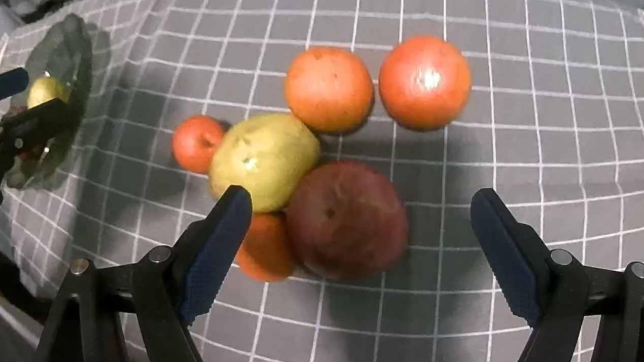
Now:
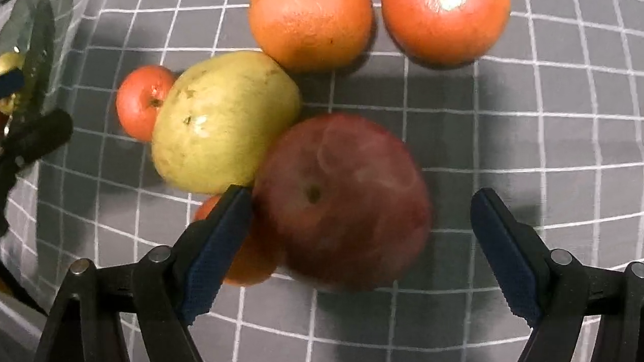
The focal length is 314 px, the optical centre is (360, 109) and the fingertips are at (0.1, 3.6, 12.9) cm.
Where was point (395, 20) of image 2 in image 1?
[388, 96]
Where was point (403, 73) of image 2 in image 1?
[392, 134]
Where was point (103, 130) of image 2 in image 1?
[148, 159]
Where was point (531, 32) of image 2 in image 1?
[492, 103]
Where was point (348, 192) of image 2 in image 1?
[354, 212]
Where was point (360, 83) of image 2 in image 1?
[361, 140]
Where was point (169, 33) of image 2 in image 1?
[210, 88]
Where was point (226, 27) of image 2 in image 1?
[259, 89]
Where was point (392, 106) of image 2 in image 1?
[383, 157]
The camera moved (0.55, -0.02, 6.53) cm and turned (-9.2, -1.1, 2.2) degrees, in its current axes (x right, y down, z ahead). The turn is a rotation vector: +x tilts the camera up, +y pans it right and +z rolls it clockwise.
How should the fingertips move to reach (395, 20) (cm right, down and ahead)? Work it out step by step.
In image 1: (388, 96)
Lens distortion: too large to triangulate
Estimated depth: about 14.2 cm
Right of the camera: about 1.6 cm
Down from the camera: about -4.2 cm
From the fingertips = (right, down, depth) - fingertips = (1.6, -4.2, 14.2) - (0.1, 3.6, 12.9) = (1.5, -7.8, 1.3) cm
If I closed now, would that point be between the fingertips? no
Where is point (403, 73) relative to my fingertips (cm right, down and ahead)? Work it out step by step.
In image 1: (392, 134)
Lens distortion: small
Without the rotation = (392, 134) rotated by (9.2, 1.1, -2.2) degrees = (398, 82)
Disparity in y = 82 - 73 = 9 px, too small to triangulate
Estimated depth: about 17.3 cm
Right of the camera = (x - centre x) * depth / focal length = (403 - 360) * 17.3 / 314 = 2.4 cm
Down from the camera = (y - centre y) * depth / focal length = (73 - 109) * 17.3 / 314 = -2.0 cm
From the fingertips = (right, down, depth) - fingertips = (2.4, -2.0, 17.3) - (0.1, 3.6, 12.9) = (2.3, -5.6, 4.4) cm
If I closed now, would that point be between the fingertips? no
